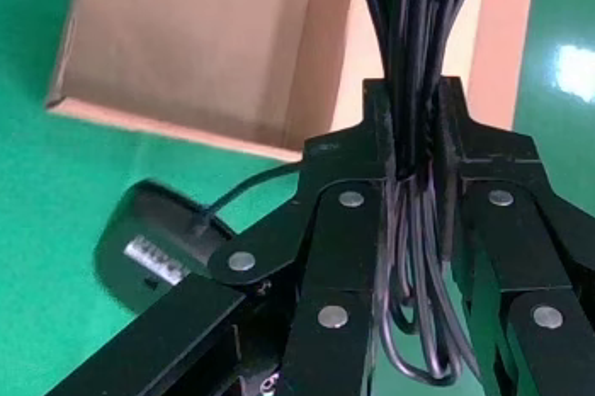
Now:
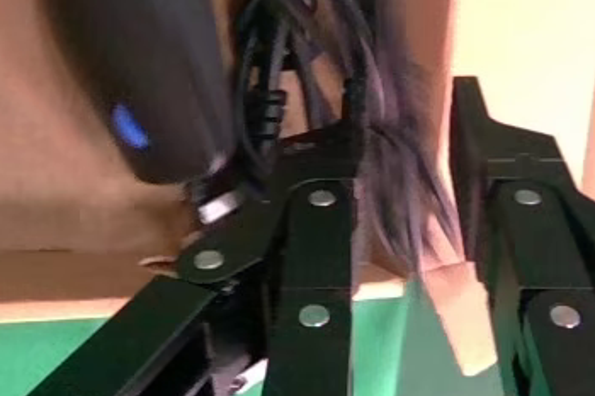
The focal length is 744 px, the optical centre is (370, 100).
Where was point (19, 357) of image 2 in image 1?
[104, 169]
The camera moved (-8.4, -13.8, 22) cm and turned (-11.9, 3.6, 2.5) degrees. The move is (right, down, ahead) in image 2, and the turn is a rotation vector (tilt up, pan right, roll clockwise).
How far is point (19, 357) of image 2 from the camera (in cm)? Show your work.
In image 1: (104, 169)
Lens distortion: small
Without the rotation = (104, 169) rotated by (11.9, -3.6, -2.5) degrees = (50, 27)
Parallax in y = 27 - 357 = -330 px
Pixels from centre = 27 - 100 = -73 px
Depth = (focal length * move down - pixels from centre * move ahead) / parallax = (744 * (-13.8) - (-73) * 22) / (-330) = (-10267.2 - (-1606)) / (-330) = -8661.2 / (-330) = 26.2 cm
